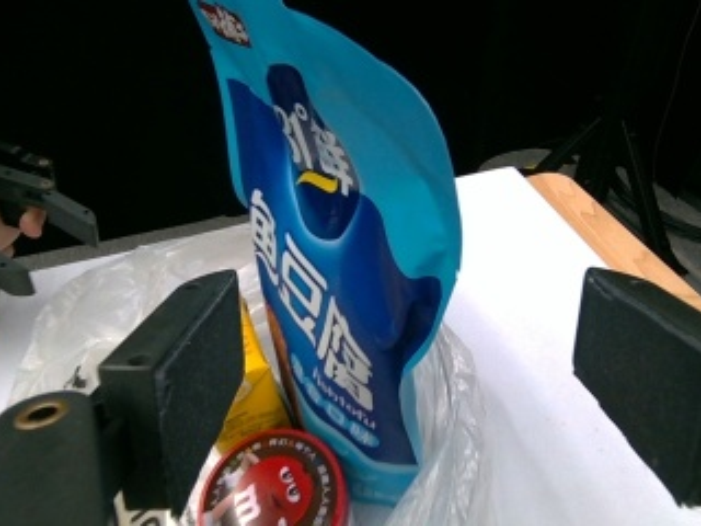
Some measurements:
Input: Is the spot at (x=158, y=406) or the spot at (x=266, y=123) the nearer one?
Output: spot at (x=158, y=406)
Input: Is the spot at (x=456, y=215) or the spot at (x=526, y=364) the nearer one?
Output: spot at (x=456, y=215)
Input: Is the spot at (x=371, y=189) or the spot at (x=106, y=349) the nearer one?
Output: spot at (x=371, y=189)
Input: What depth would a depth sensor at the camera report for the spot at (x=680, y=198)? I need it in centimetres.
Output: 144.2
Input: Measure the spot at (x=266, y=123) to the spot at (x=456, y=215), straight line. I need it in centimetres.
Output: 12.9
